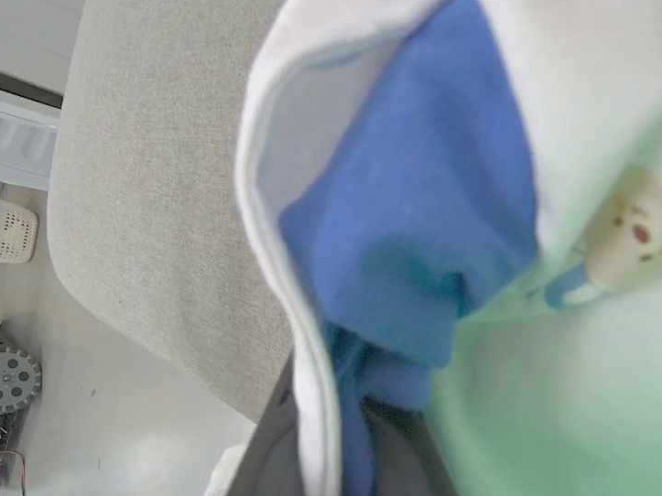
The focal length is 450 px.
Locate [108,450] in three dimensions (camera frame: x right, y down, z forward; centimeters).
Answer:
(-68.5, 62.3, 135.7)

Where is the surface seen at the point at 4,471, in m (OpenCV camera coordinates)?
(-1.229, 0.840, 1.641)

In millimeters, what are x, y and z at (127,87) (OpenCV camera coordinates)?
(-166, -131, 380)

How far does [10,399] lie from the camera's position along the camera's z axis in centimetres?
162.5

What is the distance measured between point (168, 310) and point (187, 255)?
51 mm

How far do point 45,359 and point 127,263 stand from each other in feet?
5.65

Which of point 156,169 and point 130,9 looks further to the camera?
point 130,9

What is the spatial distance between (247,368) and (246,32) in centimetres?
19.6

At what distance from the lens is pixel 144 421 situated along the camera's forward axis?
1.23 meters

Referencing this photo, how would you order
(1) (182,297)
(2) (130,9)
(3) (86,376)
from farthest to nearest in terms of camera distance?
(3) (86,376)
(2) (130,9)
(1) (182,297)

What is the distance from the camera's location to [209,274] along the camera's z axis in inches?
11.18

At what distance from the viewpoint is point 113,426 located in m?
1.38

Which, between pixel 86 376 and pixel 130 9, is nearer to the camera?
pixel 130 9

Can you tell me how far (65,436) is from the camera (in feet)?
5.10

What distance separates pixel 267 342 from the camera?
9.76 inches

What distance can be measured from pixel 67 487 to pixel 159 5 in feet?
5.38

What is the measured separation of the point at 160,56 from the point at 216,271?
7.03 inches

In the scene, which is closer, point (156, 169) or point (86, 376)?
point (156, 169)

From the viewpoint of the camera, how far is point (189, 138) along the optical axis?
0.30m

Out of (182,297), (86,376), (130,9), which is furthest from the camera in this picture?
(86,376)

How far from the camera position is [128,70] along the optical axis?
385 mm

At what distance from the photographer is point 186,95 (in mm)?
309

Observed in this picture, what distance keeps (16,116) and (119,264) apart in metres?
1.01
